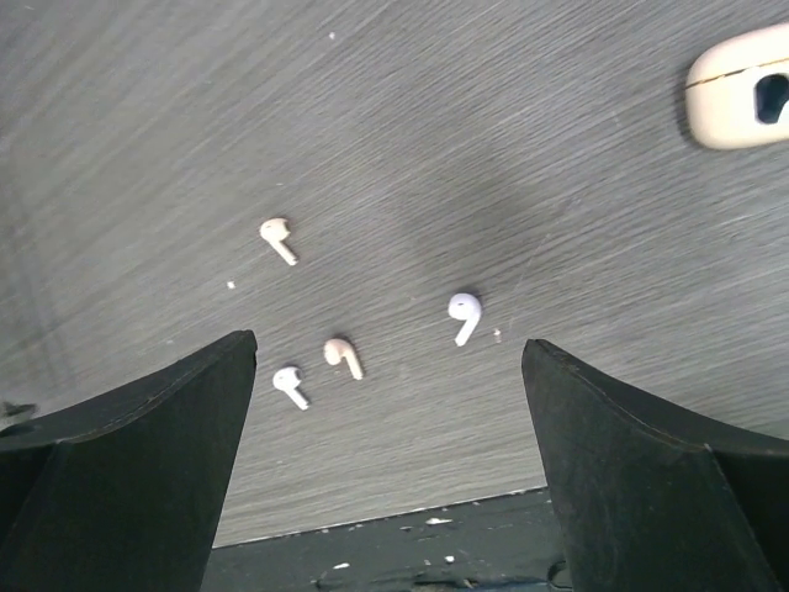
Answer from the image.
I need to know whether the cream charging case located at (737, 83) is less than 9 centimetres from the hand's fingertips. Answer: Nope
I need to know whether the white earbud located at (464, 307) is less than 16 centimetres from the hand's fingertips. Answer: Yep
